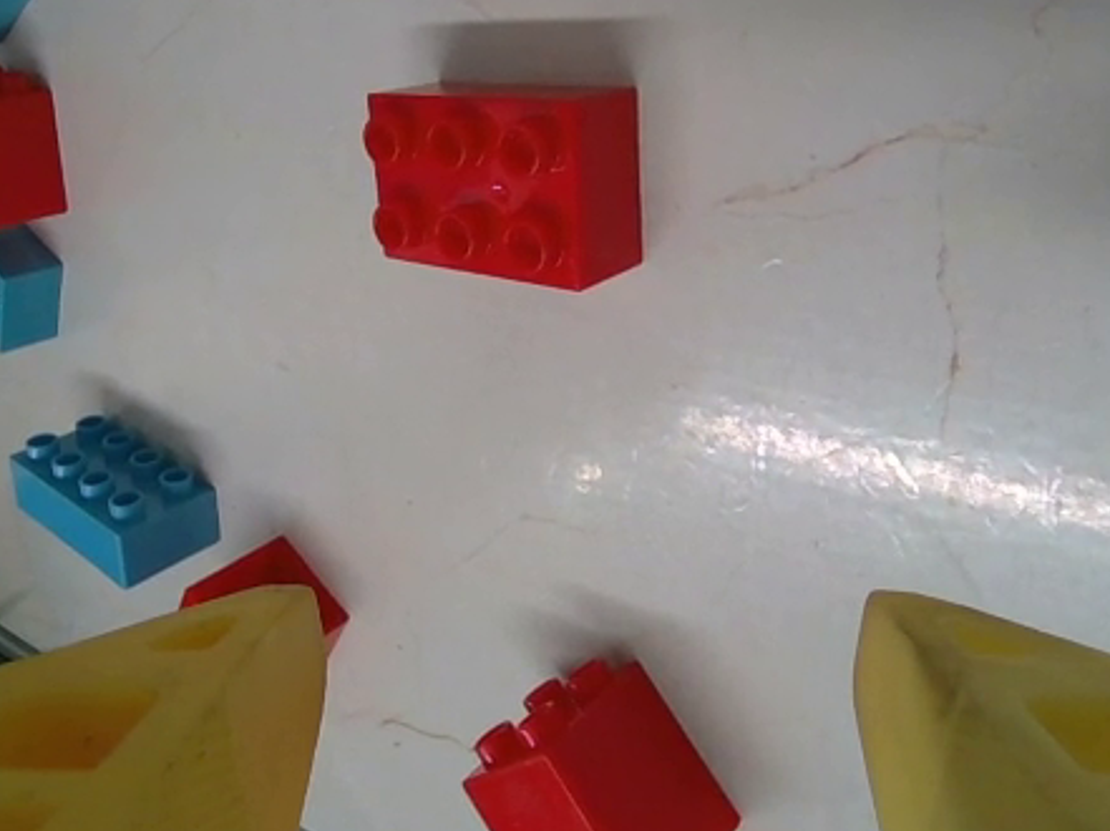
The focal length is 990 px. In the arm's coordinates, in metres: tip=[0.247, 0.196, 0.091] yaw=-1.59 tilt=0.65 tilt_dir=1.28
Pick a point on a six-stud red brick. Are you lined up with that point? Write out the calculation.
Six-stud red brick: pixel (507, 185)
Where the gripper would land if it went straight down: (891, 376)
Gap right in the picture ≈ -0.062 m
Gap up in the picture ≈ 0.026 m
Picture right, in the arm's axes = (cos(yaw), sin(yaw)) = (cos(-1.59), sin(-1.59)) = (-0.019, -1.000)
Picture up, in the arm's axes = (-sin(yaw), cos(yaw)) = (1.000, -0.019)
Move = gap right × picture right + gap up × picture up = -0.062 × (-0.019, -1.000) + 0.026 × (1.000, -0.019) = (0.027, 0.062) m
Goal = tip + move = (0.247, 0.196) + (0.027, 0.062) = (0.274, 0.258) m
Distance to move = √(0.027² + 0.062²) = 0.068 m
Lined up (within 0.02 m)? 0.068 ≥ 0.02, so no
